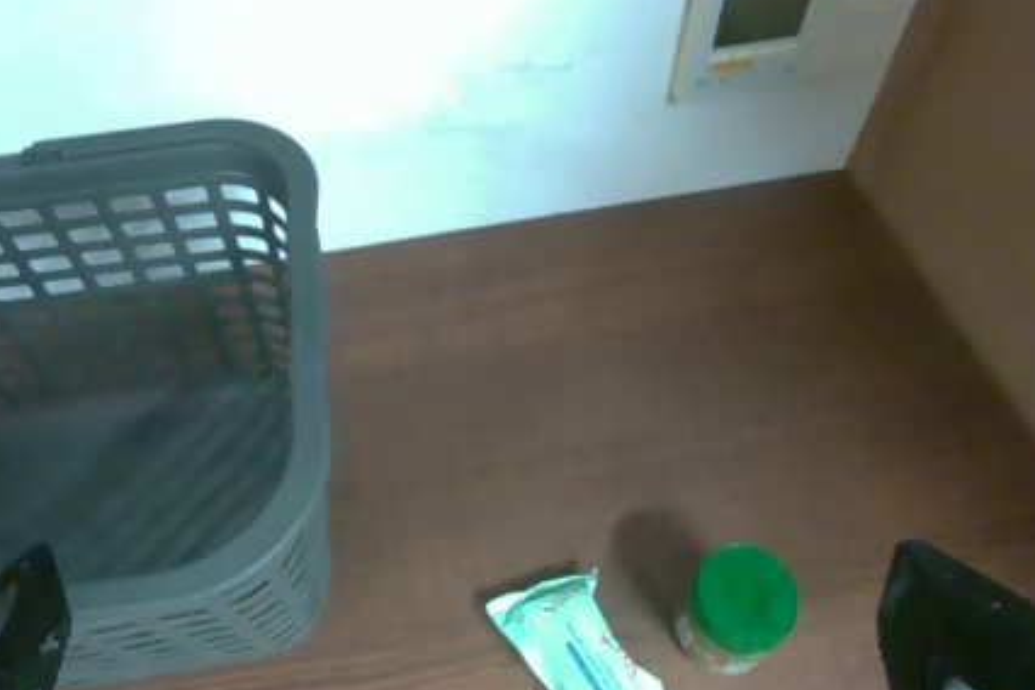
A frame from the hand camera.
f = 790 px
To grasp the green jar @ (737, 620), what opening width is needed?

About 61 mm.

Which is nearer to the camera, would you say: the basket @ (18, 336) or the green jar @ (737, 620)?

The green jar.

